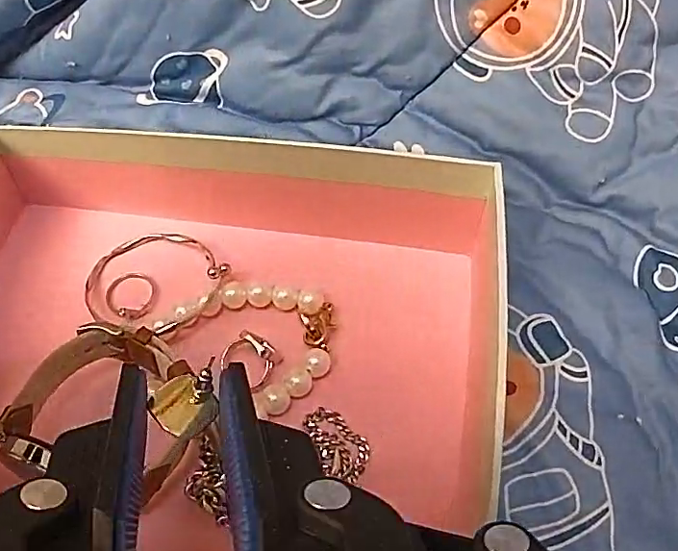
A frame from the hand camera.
**what depth is point (414,301) at**
Approx. 21.4 centimetres.

**Can you tell how far point (460,309) is from the camera?**
Approx. 21.3 centimetres.

**Between point (493,50) and point (613,259), what's the distance?**
Approx. 9.8 centimetres.

**What's the spatial distance between point (176,100) and point (45,76)?**
Approx. 8.3 centimetres.

**Can you tell me which is farther away, point (176,100) or point (613,259)?**
Point (176,100).

